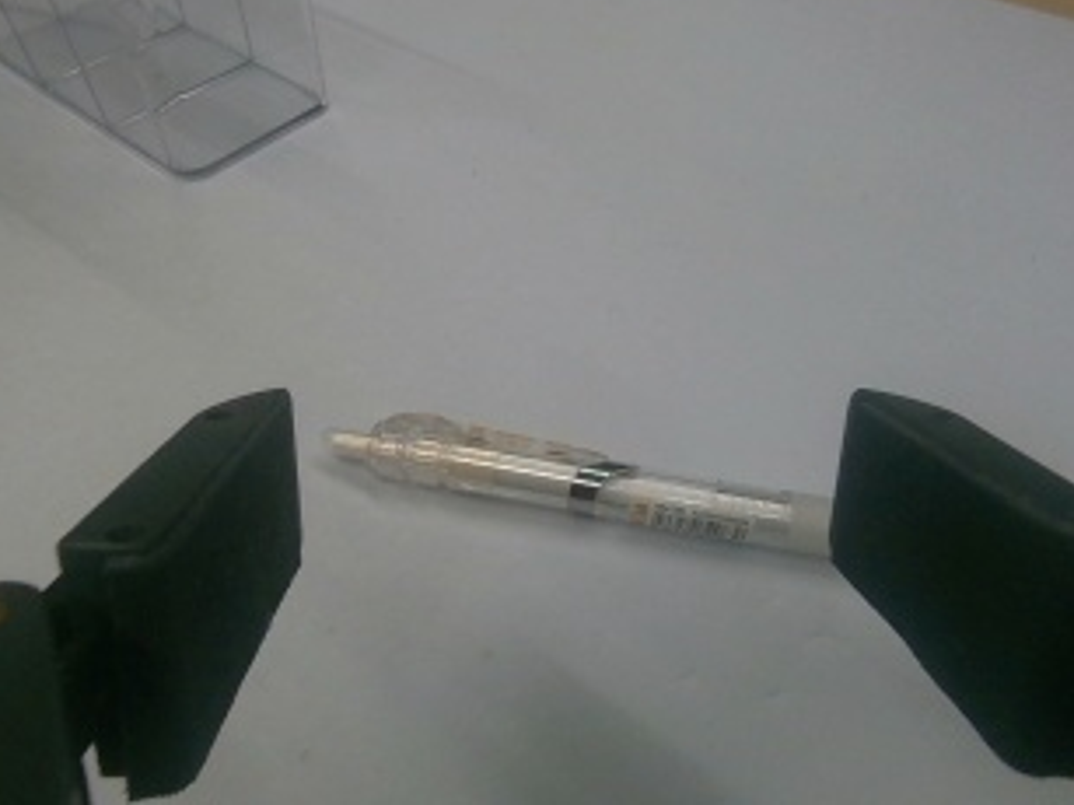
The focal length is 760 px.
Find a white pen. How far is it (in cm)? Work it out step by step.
Position in the image: (421, 449)
Opposite edges: (575, 511), (587, 449)
Apparent size = √((587 − 575)² + (511 − 449)²) = 63 px
Physical size ≈ 1.3 cm
Distance from the camera = focal length × physical size / apparent size = 760 × 1.3 / 63 = 15.7 cm
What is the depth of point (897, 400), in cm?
8.8
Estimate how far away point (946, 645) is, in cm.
7.7
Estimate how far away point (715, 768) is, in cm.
12.8
